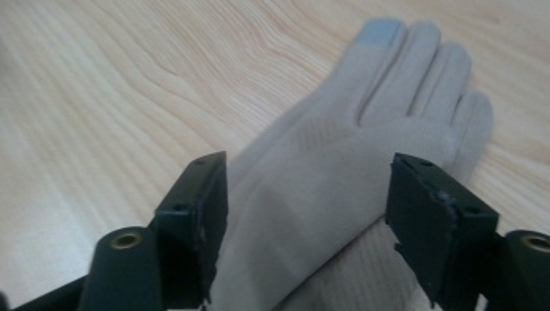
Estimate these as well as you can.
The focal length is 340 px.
**Question:** Depth of point 250,145 from the viewer? I need it in mm. Number only.
**Answer:** 147

**Question:** Of point 505,44 and point 409,239, is the latter farther from the camera?
**Answer:** no

**Question:** How far off is point 217,146 from whoever took this picture? I need it in mm. Number only.
**Answer:** 157

**Question:** how far is point 409,239 from point 498,40 in real life
I need it in mm. Number only.
**Answer:** 162

**Question:** Point 503,63 and point 538,230: which is further from the camera?
**Answer:** point 503,63

**Question:** Please tell me the depth of point 498,40 as seen from the camera. I need it in mm. Number only.
**Answer:** 184

